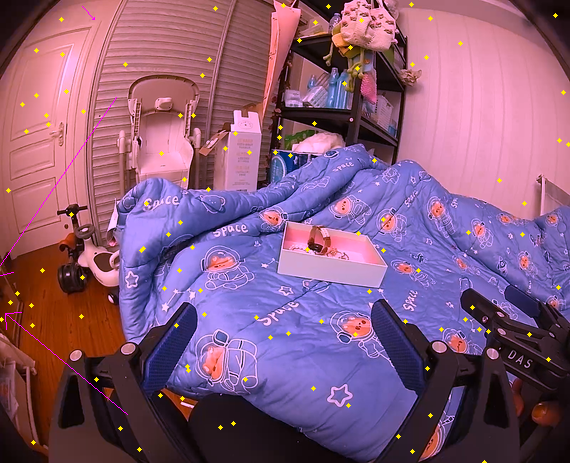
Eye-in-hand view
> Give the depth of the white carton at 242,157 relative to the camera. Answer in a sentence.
As far as I can tell, the white carton at 242,157 is 69.4 cm from the camera.
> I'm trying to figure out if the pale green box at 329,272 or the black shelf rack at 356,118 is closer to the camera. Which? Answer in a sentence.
Between the pale green box at 329,272 and the black shelf rack at 356,118, the one more in the foreground is the pale green box.
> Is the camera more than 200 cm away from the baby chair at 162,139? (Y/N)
N
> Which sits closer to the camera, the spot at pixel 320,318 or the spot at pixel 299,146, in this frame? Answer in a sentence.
Of the spot at pixel 320,318 and the spot at pixel 299,146, the one in front from the camera's view is the spot at pixel 320,318.
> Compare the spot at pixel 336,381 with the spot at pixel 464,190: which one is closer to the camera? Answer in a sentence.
Out of the spot at pixel 336,381 and the spot at pixel 464,190, closest to the camera is the spot at pixel 336,381.
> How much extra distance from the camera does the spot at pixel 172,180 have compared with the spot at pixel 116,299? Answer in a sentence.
Measured from the camera, the spot at pixel 172,180 sits behind the spot at pixel 116,299 by 23.2 cm.
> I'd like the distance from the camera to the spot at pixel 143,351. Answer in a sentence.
In camera coordinates, the spot at pixel 143,351 has a depth of 6.3 cm.
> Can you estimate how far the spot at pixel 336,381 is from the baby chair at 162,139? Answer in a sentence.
A straight line from the baby chair at 162,139 to the spot at pixel 336,381 would be 149.4 cm long.
